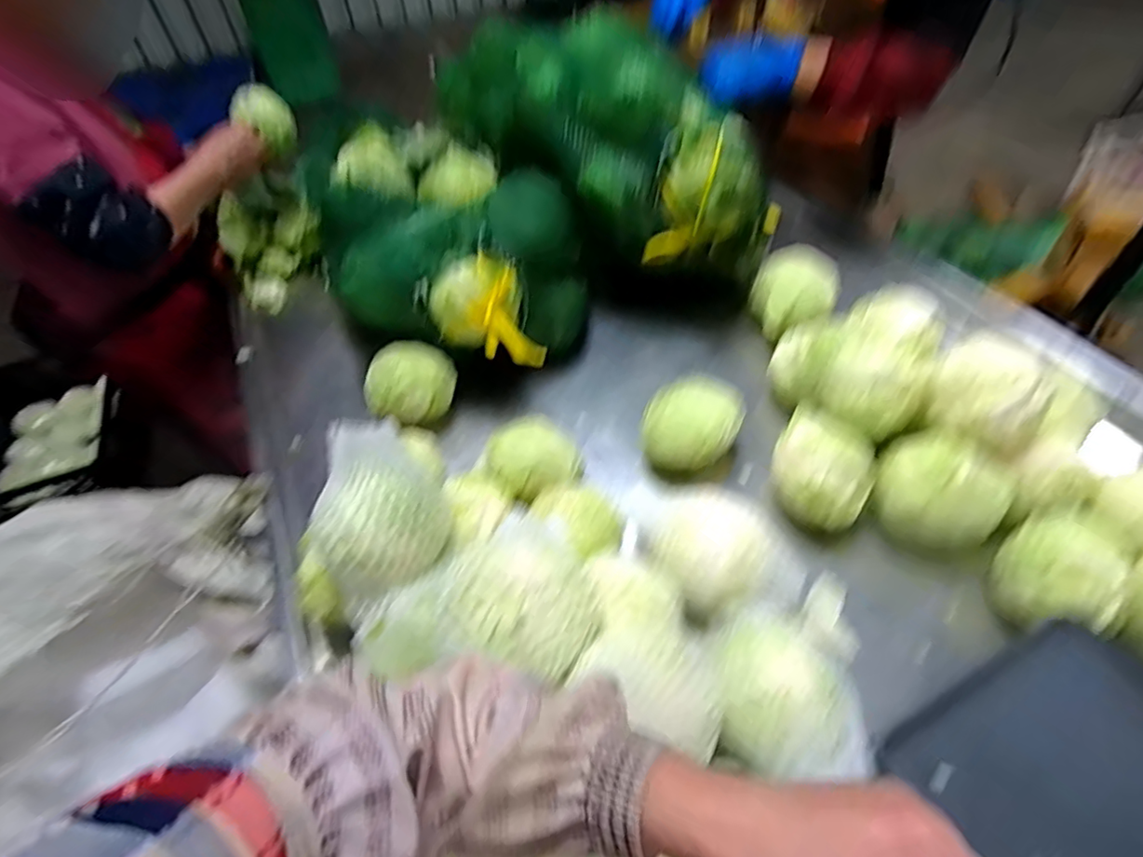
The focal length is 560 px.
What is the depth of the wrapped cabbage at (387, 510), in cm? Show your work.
Edges: (372, 421), (372, 598)
True size ≈ 16.7 cm
Size in the image = 598 - 421 = 177 px
Depth = focal length × true size / size in the image = 560 × 16.7 / 177 = 52.8 cm
